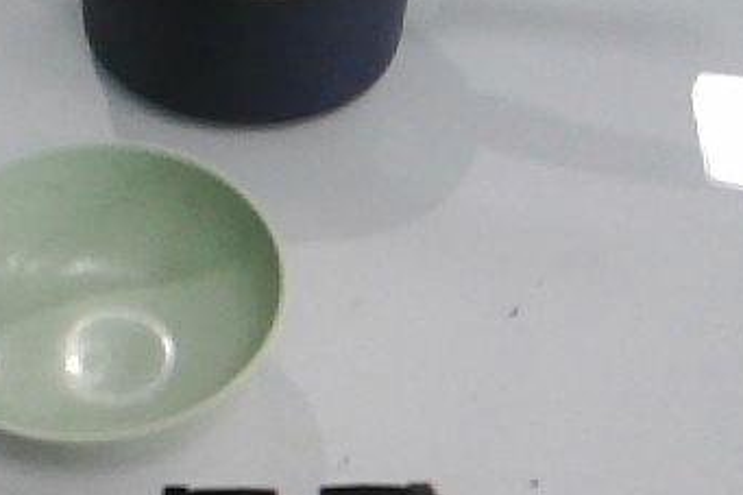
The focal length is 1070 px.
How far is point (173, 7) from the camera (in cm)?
45.4
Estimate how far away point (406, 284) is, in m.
0.457
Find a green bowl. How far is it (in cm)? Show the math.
Location: (90, 293)
Endpoints: (88, 147), (88, 441)
Size in pixels = 441 - 147 = 294 px
Actual size ≈ 11.5 cm
Distance = focal length × actual size / size in pixels = 1070 × 11.5 / 294 = 41.9 cm
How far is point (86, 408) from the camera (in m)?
0.409
